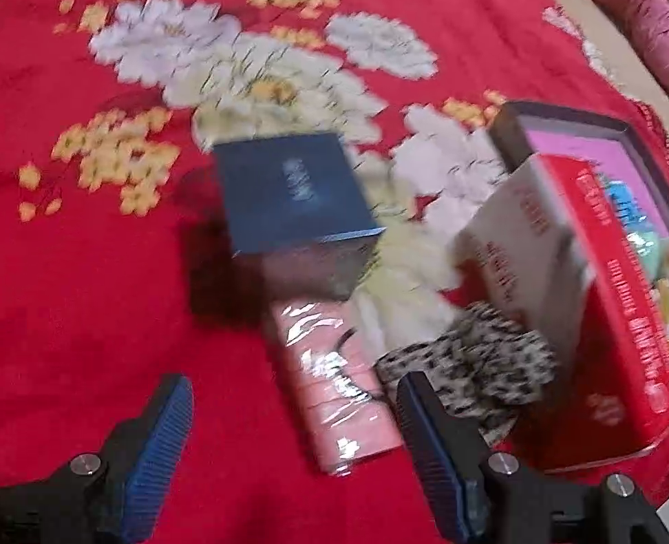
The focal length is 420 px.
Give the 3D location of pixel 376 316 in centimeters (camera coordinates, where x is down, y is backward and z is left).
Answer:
(2.7, -25.2, -2.5)

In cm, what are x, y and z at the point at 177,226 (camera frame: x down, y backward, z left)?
(-2.8, -24.3, 9.5)

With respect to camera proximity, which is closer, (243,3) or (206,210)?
(206,210)

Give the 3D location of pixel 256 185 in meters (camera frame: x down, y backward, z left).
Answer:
(-0.042, -0.201, 0.038)

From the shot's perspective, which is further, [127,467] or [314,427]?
[314,427]

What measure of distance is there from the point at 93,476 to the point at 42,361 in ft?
0.53

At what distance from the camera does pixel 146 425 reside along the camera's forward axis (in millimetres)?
85

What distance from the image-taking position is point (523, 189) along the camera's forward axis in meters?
0.23

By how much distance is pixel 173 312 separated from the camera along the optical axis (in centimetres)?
22.1

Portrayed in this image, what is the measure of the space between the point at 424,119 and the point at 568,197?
0.15 meters

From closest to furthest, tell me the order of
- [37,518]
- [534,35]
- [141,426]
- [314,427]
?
1. [37,518]
2. [141,426]
3. [314,427]
4. [534,35]

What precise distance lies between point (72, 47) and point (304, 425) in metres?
0.37

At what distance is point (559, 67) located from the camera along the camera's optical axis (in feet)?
1.44

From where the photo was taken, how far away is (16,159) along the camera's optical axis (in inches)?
9.00

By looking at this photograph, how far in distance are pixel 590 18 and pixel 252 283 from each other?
0.89 meters

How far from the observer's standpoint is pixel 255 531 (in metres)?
0.18

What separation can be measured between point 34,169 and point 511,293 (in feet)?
1.07

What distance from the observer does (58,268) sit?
209 millimetres

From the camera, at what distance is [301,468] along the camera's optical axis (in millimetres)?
199

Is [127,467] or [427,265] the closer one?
[127,467]

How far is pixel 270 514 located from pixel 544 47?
578 millimetres

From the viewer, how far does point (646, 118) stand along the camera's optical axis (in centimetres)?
45.6

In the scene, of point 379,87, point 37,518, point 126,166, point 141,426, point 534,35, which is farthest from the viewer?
point 534,35
